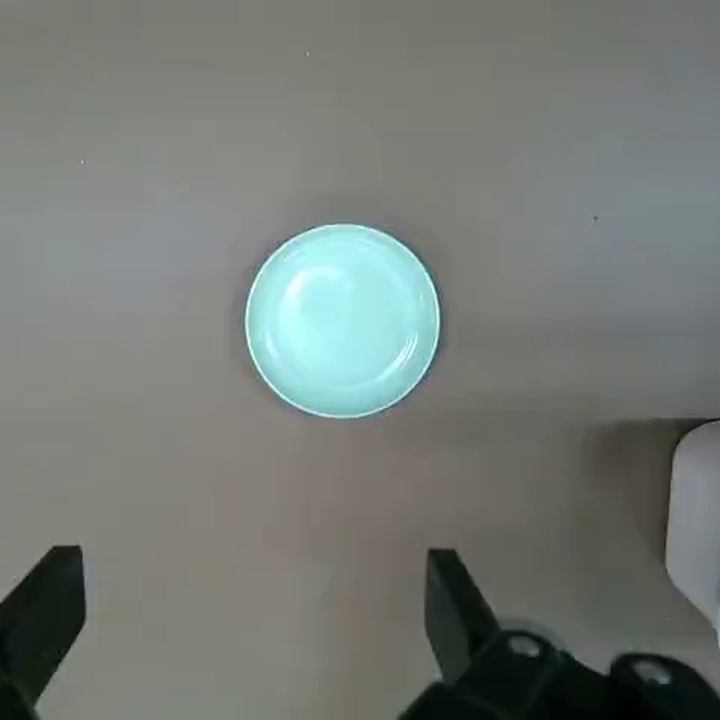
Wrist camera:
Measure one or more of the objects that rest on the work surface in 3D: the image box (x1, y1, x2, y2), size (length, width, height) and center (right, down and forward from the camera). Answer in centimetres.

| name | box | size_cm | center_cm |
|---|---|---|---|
| mint green plate | [244, 225, 440, 418] | [19.5, 19.4, 1.8] | [-1.9, -3.9, 61.5] |

